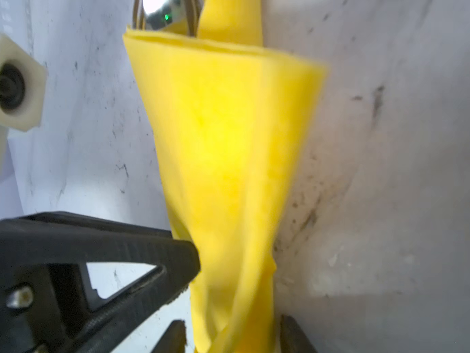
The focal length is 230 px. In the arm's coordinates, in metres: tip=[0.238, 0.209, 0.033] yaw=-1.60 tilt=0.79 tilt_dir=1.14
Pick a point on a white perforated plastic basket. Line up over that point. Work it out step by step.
White perforated plastic basket: pixel (3, 16)
Spot straight below the gripper: (228, 330)
Gap right in the image ≈ -0.303 m
Gap up in the image ≈ 0.199 m
Image right, in the arm's axes = (cos(yaw), sin(yaw)) = (cos(-1.60), sin(-1.60)) = (-0.029, -1.000)
Image up, in the arm's axes = (-sin(yaw), cos(yaw)) = (1.000, -0.029)
Move = gap right · image right + gap up · image up = -0.303 · (-0.029, -1.000) + 0.199 · (1.000, -0.029) = (0.208, 0.297) m
New position = tip + move = (0.238, 0.209) + (0.208, 0.297) = (0.446, 0.506) m
Distance to move = √(0.208² + 0.297²) = 0.363 m
Lined up before moving (within 0.02 m)? 0.363 ≥ 0.02, so no
